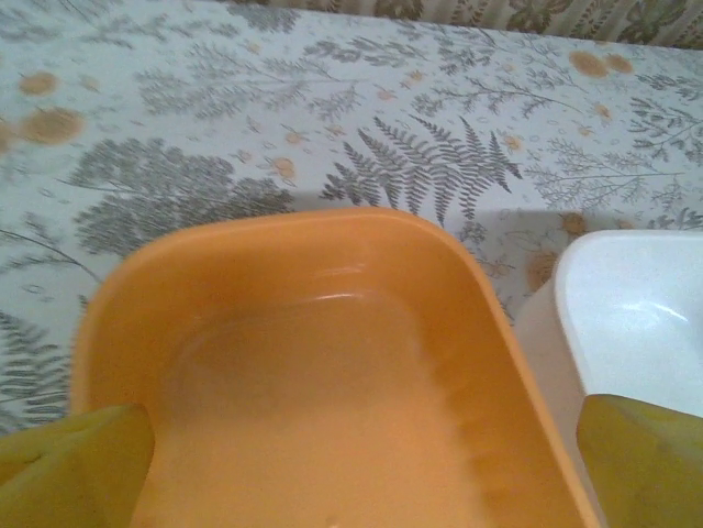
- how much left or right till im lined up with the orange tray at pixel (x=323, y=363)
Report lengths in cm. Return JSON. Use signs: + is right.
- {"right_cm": -1.9}
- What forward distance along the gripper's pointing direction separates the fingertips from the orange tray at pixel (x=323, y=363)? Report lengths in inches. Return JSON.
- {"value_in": 4.2}
